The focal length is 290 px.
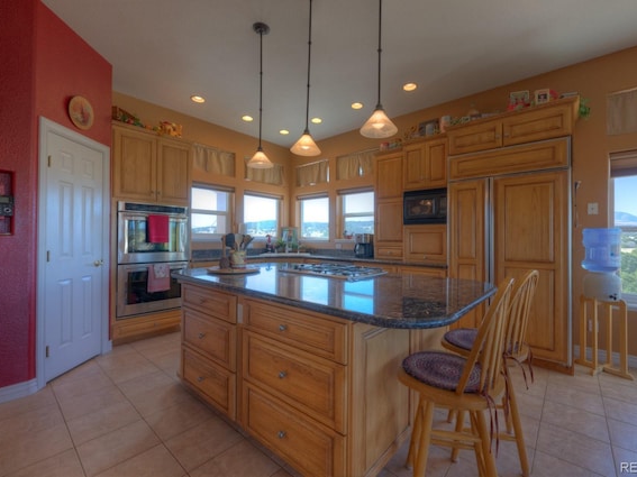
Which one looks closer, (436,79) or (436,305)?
(436,305)

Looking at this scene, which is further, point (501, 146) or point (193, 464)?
point (501, 146)

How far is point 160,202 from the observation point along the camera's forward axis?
352 centimetres

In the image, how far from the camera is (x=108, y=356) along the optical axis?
118 inches

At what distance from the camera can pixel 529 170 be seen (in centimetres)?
260

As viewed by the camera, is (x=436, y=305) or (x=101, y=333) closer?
(x=436, y=305)

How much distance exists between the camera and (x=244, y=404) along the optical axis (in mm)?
1650

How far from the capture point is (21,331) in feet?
7.47

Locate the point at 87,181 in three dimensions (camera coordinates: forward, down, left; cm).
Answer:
(285, -55, 219)

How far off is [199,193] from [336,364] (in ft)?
13.5

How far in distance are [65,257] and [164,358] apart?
4.14 feet

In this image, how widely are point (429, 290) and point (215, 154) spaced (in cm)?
413

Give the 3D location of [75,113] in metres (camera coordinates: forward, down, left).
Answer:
(2.70, -1.13, 2.18)

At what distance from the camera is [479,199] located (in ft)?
9.48

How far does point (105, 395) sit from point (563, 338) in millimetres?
3807

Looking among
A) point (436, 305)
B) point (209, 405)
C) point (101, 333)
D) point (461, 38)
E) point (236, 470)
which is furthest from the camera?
point (101, 333)

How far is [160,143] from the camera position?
11.6 ft

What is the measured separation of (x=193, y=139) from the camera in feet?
14.4

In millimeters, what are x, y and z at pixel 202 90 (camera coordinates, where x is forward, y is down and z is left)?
(3541, -1799, 1390)

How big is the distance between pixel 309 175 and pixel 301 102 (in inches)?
68.5

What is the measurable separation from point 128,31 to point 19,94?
3.31 feet

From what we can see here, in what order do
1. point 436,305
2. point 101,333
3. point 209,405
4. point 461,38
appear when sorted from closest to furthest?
point 436,305 → point 209,405 → point 461,38 → point 101,333

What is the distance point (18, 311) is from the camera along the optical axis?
2265 millimetres
